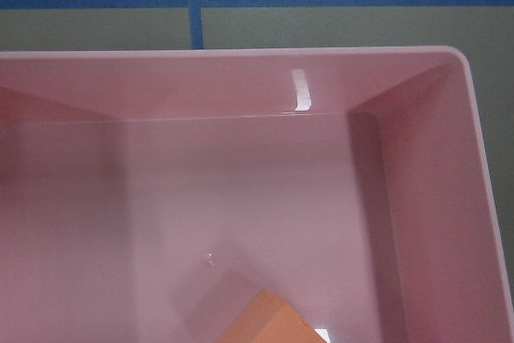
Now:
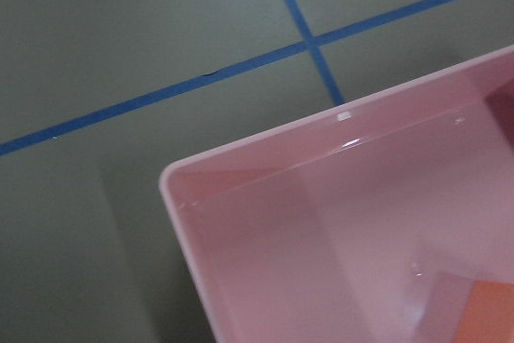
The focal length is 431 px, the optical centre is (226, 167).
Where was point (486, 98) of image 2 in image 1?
[349, 112]
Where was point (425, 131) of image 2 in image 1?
[273, 127]
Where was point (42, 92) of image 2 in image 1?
out of view
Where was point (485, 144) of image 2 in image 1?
[329, 159]
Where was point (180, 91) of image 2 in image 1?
[36, 5]
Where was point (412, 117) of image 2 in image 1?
[259, 106]
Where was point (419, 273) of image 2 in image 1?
[209, 265]
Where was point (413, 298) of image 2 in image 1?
[193, 289]
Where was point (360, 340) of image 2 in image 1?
[121, 314]
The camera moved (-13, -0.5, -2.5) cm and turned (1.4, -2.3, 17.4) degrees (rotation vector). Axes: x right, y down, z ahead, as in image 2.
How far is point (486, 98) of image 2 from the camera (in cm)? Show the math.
Same point in image 1: (349, 112)
Lens distortion: small
Corrected for the turn = (349, 112) rotated by (-1.4, 2.3, -17.4) degrees = (346, 85)
Shift in x = 346 − 486 = -140 px
Pixels from centre = 346 − 226 = 120 px
Depth = (focal length × move right − pixels from centre × move ahead) ÷ shift = (431 × (-13) − 120 × (-2.5)) ÷ (-140) = (-5603 − (-300)) ÷ (-140) = -5303 ÷ (-140) = 37.9 cm
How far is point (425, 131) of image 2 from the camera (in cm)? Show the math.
Same point in image 1: (273, 127)
Lens distortion: small
Corrected for the turn = (273, 127) rotated by (-1.4, 2.3, -17.4) degrees = (278, 122)
Shift in x = 278 − 425 = -147 px
Pixels from centre = 278 − 226 = 52 px
Depth = (focal length × move right − pixels from centre × move ahead) ÷ shift = (431 × (-13) − 52 × (-2.5)) ÷ (-147) = (-5603 − (-130)) ÷ (-147) = -5473 ÷ (-147) = 37.2 cm
